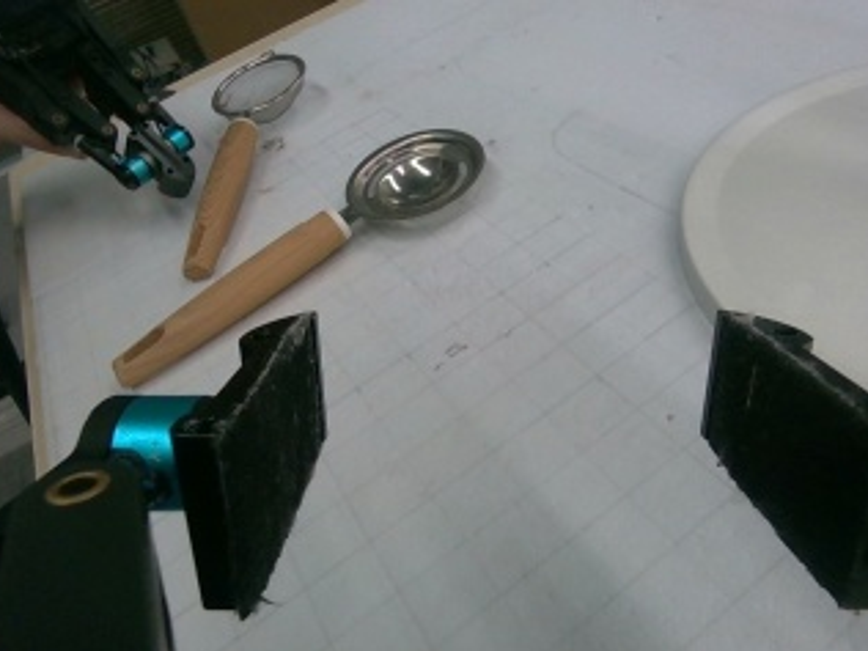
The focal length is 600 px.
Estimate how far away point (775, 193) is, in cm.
23.2
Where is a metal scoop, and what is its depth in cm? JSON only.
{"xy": [418, 171], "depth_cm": 30.8}
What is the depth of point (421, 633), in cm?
16.7
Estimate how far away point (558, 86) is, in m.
0.351
